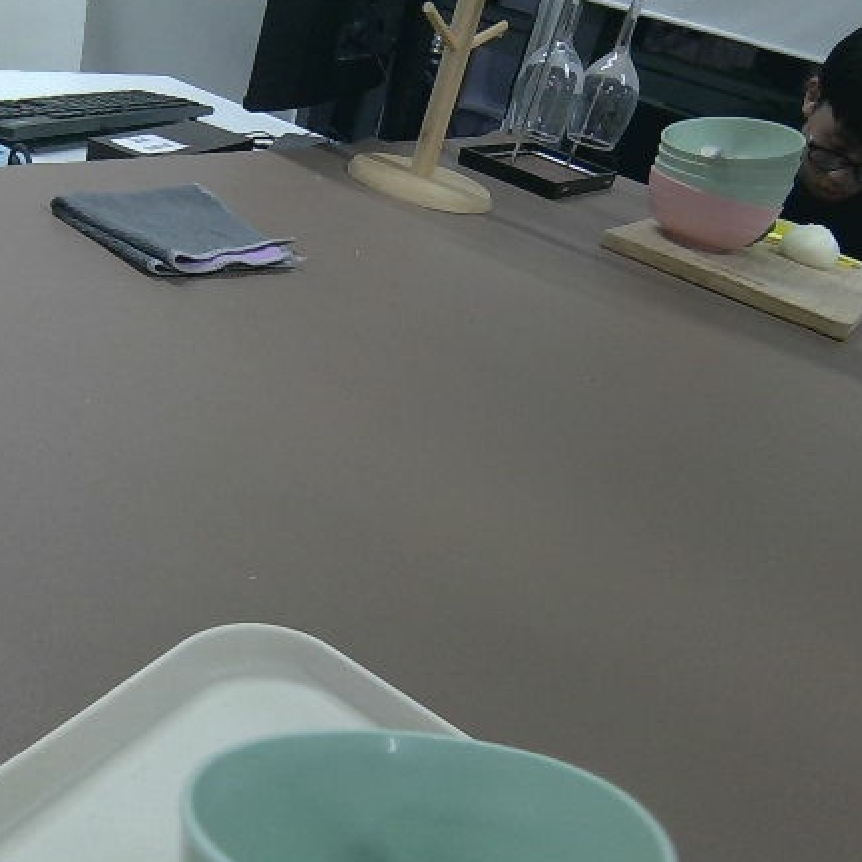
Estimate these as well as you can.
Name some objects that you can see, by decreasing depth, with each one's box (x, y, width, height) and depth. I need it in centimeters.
- black glass holder: [458, 139, 159, 60]; 114.4 cm
- white egg: [780, 225, 60, 44]; 97.6 cm
- green bowl: [661, 117, 145, 50]; 95.0 cm
- pink bowl: [649, 167, 131, 84]; 89.6 cm
- green bowl: [657, 145, 145, 40]; 86.2 cm
- gray cloth: [52, 183, 245, 94]; 61.6 cm

